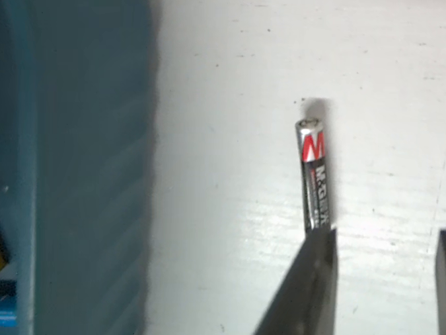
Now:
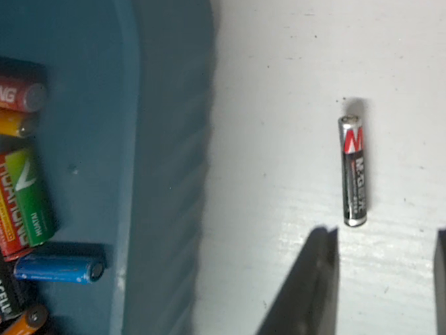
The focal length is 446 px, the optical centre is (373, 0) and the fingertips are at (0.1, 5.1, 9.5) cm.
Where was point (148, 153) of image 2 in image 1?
[65, 160]
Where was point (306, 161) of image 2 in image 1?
[263, 170]
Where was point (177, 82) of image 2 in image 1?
[102, 82]
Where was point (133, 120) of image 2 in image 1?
[33, 121]
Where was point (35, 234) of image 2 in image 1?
out of view
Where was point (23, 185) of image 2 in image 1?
out of view
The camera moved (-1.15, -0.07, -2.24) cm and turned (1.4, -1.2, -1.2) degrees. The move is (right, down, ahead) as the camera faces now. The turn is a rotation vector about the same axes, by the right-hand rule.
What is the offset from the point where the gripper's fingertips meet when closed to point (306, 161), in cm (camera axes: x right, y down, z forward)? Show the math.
Same point in image 1: (263, 170)
Lens distortion: small
Corrected for the turn = (263, 170) rotated by (-1.4, 1.2, 1.2) degrees = (268, 179)
Disparity in x = 268 - 306 = -38 px
Pixels from centre = 268 - 373 = -105 px
Depth = (focal length · move right - pixels from centre · move ahead) / disparity = (446 · (-1.15) - (-105) · (-2.24)) / (-38) = (-512.9 - 235.2) / (-38) = -748.1 / (-38) = 19.7 cm
Right of the camera ≈ -2.9 cm
Down from the camera ≈ 6.6 cm
From the fingertips = (right, down, depth) - fingertips = (-2.9, 6.6, 19.7) - (0.1, 5.1, 9.5) = (-3.0, 1.5, 10.2) cm
Between the fingers? no
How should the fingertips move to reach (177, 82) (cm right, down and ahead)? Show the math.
Same point in image 1: (102, 82)
Lens distortion: small
Corrected for the turn = (102, 82) rotated by (-1.4, 1.2, 1.2) degrees = (112, 87)
Disparity in x = 112 - 177 = -65 px
Pixels from centre = 112 - 373 = -261 px
Depth = (focal length · move right - pixels from centre · move ahead) / disparity = (446 · (-1.15) - (-261) · (-2.24)) / (-65) = (-512.9 - 584.64) / (-65) = -1097.54 / (-65) = 16.9 cm
Right of the camera ≈ -7.4 cm
Down from the camera ≈ 2.9 cm
From the fingertips = (right, down, depth) - fingertips = (-7.4, 2.9, 16.9) - (0.1, 5.1, 9.5) = (-7.5, -2.2, 7.4) cm
Between the fingers? no
